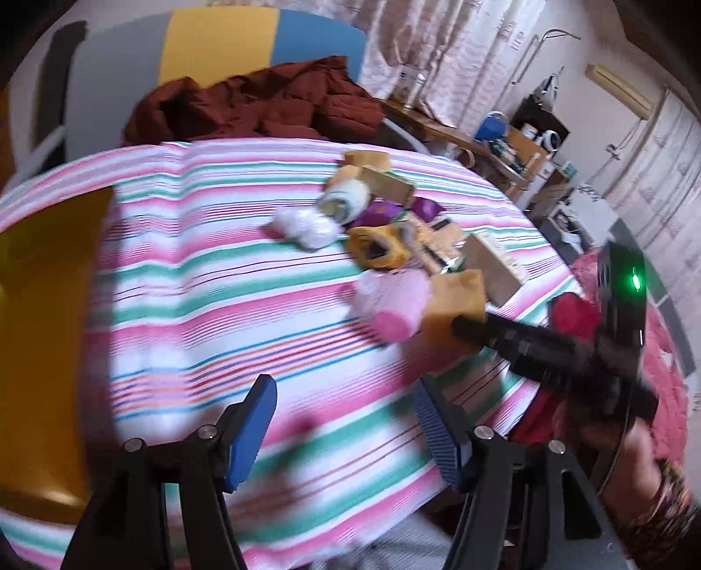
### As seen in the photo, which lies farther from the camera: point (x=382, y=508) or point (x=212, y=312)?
point (x=212, y=312)

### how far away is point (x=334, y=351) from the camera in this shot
roughly 20.6cm

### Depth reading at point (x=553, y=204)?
roughly 196.1cm

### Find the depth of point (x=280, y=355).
roughly 19.0cm

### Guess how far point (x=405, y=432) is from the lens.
roughly 18.3cm

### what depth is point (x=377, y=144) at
roughly 82.3cm

